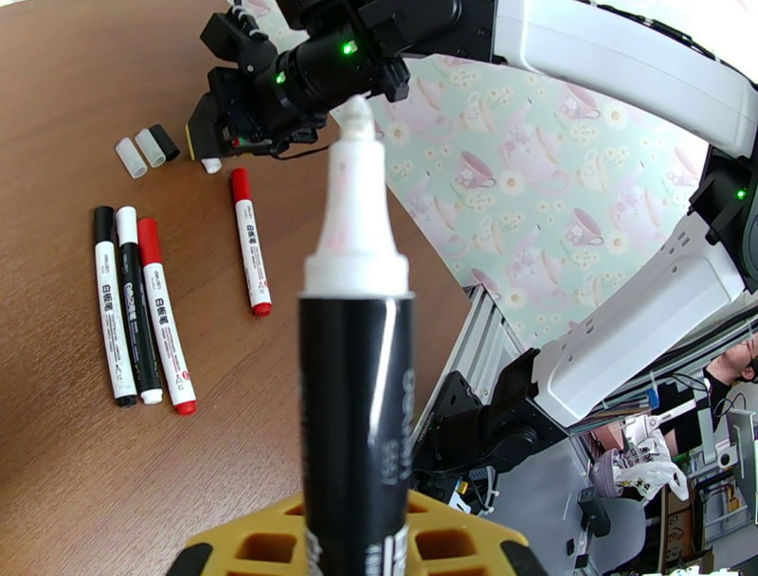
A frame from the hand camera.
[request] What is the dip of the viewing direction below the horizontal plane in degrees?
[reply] about 36°
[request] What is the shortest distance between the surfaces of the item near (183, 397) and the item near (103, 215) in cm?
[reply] about 2.2 centimeters
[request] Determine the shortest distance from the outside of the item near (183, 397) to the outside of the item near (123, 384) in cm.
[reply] about 2.2 centimeters
